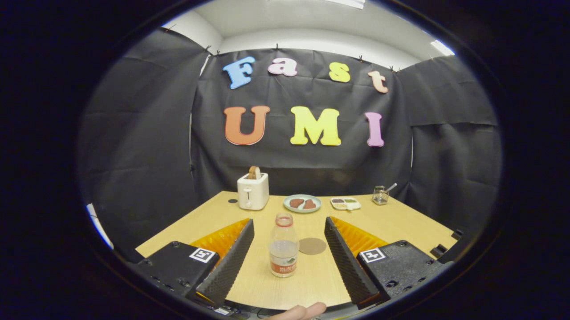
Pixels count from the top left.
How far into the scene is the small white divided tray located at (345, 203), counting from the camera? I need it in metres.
Depth: 0.699 metres.
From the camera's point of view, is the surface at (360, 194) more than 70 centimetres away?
yes
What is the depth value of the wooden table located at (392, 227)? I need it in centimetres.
It's about 41.6 centimetres away.
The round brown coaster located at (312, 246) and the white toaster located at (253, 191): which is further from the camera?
The white toaster, it's more distant.
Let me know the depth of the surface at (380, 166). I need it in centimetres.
95.6 centimetres or so.
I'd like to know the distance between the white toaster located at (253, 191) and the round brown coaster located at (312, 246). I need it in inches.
It comes to 14.8 inches.
